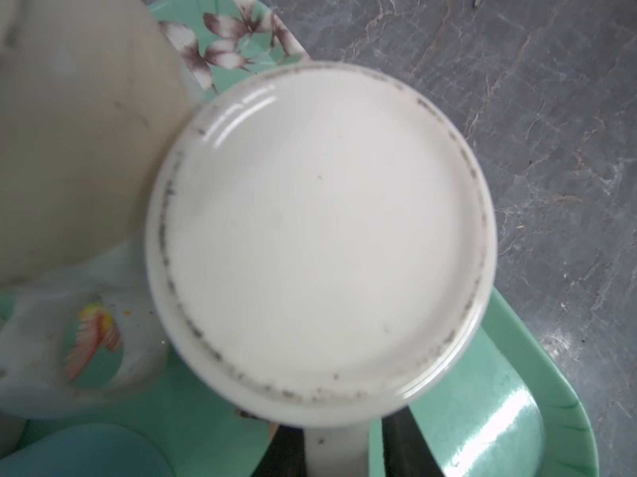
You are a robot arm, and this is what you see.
Operator: The point at (84, 391) or the point at (560, 361): which one is nearer the camera?
A. the point at (560, 361)
B. the point at (84, 391)
Robot: B
Operator: what depth is the point at (485, 385) at
A. 6.5 centimeters
B. 12.3 centimeters
Robot: B
Operator: depth check: the point at (417, 24) beyond the point at (113, 432)?
A. Yes
B. No
Robot: A
Operator: Please report the distance between the lens and the point at (545, 416).
A. 6.4 centimeters
B. 21.3 centimeters
C. 3.5 centimeters
D. 11.7 centimeters
Robot: D
Operator: how far away is the point at (545, 416) from the point at (417, 24)
A. 14.7 centimeters
B. 22.3 centimeters
Robot: B
Operator: Give me the range from the camera to the point at (403, 445).
A. 12.2 centimeters
B. 6.0 centimeters
Robot: B
